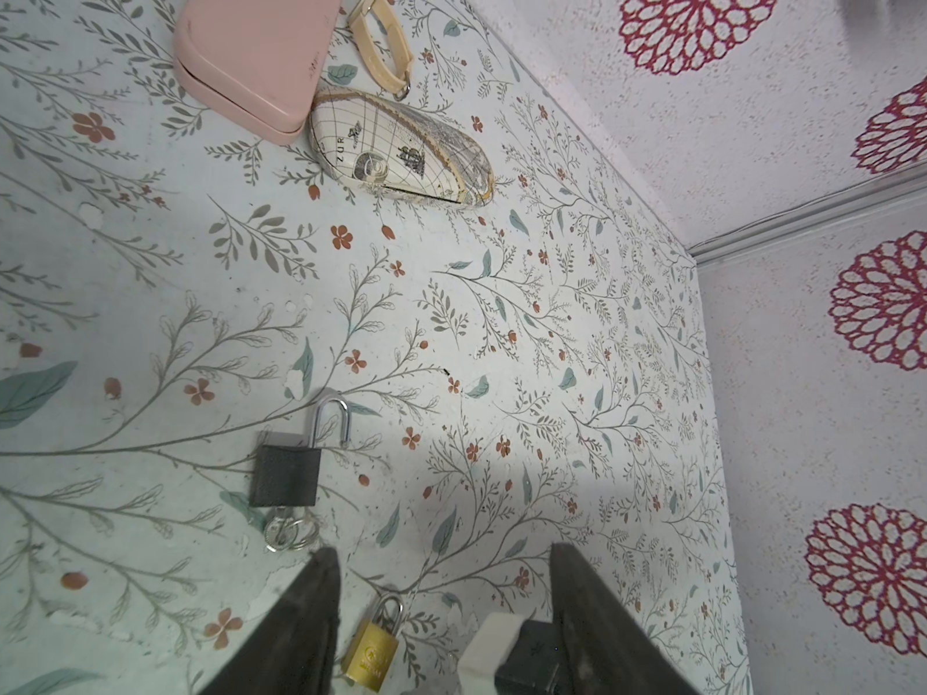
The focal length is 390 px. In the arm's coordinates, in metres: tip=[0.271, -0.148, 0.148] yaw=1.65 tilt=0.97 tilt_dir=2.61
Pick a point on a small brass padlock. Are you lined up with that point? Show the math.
Small brass padlock: at (372, 650)
Spot straight below the gripper: (267, 515)
Gap right in the picture ≈ 0.060 m
Gap up in the picture ≈ -0.069 m
Picture right, in the arm's axes = (cos(yaw), sin(yaw)) = (cos(1.65), sin(1.65)) = (-0.079, 0.997)
Picture up, in the arm's axes = (-sin(yaw), cos(yaw)) = (-0.997, -0.079)
Move = gap right * picture right + gap up * picture up = 0.060 * (-0.079, 0.997) + (-0.069) * (-0.997, -0.079) = (0.064, 0.065) m
New position = tip + move = (0.271, -0.148) + (0.064, 0.065) = (0.335, -0.083) m
Length of the move = sqrt(0.064^2 + 0.065^2) = 0.091 m
Lined up (within 0.02 m)? 0.091 >= 0.02, so no
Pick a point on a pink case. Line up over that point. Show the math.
Pink case: at (248, 47)
Spot straight below the gripper: (267, 515)
Gap right in the picture ≈ -0.044 m
Gap up in the picture ≈ 0.229 m
Picture right, in the arm's axes = (cos(yaw), sin(yaw)) = (cos(1.65), sin(1.65)) = (-0.079, 0.997)
Picture up, in the arm's axes = (-sin(yaw), cos(yaw)) = (-0.997, -0.079)
Move = gap right * picture right + gap up * picture up = -0.044 * (-0.079, 0.997) + 0.229 * (-0.997, -0.079) = (-0.225, -0.062) m
New position = tip + move = (0.271, -0.148) + (-0.225, -0.062) = (0.046, -0.210) m
Length of the move = sqrt((-0.225)^2 + (-0.062)^2) = 0.233 m
Already lined up (within 0.02 m)? 0.233 >= 0.02, so no
